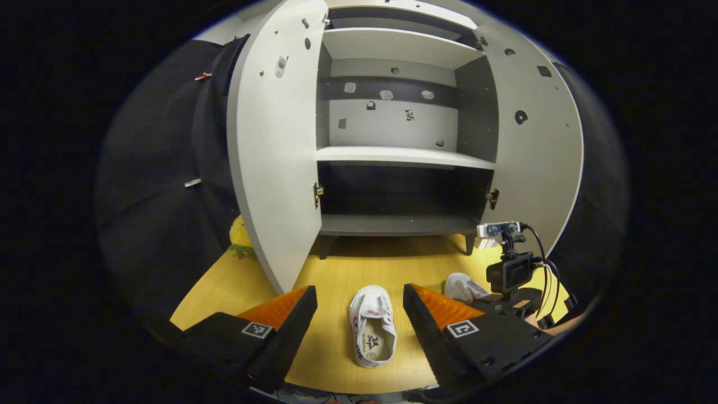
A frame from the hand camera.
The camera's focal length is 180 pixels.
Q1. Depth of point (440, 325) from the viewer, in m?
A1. 0.073 meters

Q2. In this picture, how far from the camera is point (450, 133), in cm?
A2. 57.6 centimeters

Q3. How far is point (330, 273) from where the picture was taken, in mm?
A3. 448 millimeters

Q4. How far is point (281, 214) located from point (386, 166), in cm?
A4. 48.6 centimeters

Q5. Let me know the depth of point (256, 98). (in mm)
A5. 135 millimeters

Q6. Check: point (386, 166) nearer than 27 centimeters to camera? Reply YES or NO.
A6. NO

